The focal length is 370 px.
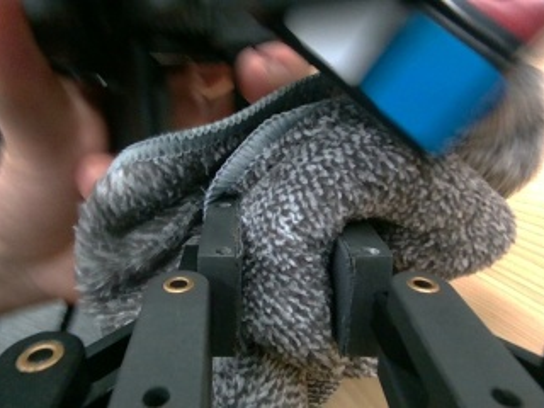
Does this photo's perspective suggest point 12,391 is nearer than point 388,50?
Yes

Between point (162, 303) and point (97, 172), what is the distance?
0.246ft

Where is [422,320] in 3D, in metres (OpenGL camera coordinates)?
(0.025, -0.019, -0.062)

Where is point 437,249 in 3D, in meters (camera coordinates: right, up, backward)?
(0.041, -0.011, -0.094)

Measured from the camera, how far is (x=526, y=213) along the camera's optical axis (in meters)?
0.213

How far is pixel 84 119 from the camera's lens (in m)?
0.122

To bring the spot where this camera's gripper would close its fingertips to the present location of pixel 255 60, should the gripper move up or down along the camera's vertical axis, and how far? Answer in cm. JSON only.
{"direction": "up", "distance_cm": 5.5}

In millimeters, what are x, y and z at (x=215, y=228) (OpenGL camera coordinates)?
(-13, -5, -81)

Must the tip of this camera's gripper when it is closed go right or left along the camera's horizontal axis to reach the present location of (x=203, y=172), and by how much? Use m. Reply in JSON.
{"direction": "left", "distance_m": 0.021}

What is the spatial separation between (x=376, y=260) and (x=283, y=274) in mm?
20

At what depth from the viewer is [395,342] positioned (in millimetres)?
69

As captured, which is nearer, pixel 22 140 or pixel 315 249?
pixel 315 249

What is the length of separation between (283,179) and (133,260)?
62 millimetres

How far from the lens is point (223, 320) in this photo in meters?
0.076

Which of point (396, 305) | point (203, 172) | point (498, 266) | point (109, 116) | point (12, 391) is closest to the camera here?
point (12, 391)

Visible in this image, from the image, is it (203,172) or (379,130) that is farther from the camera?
(203,172)

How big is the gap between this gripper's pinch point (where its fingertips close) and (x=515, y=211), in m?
0.169

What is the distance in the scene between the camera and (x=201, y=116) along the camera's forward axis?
14.3cm

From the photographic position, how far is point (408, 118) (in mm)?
82

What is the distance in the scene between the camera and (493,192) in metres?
0.093

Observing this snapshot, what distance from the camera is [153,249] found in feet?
0.368

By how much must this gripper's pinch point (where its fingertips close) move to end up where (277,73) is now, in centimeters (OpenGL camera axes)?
(0.0, 5.0, -1.1)

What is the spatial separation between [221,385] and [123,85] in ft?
0.322

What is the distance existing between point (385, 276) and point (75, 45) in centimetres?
10.8

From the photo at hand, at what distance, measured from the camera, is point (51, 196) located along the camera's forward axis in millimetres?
128

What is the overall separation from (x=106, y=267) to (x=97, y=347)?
0.183 ft

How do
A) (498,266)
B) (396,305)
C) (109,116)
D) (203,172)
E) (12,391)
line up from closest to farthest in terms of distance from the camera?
(12,391), (396,305), (203,172), (109,116), (498,266)
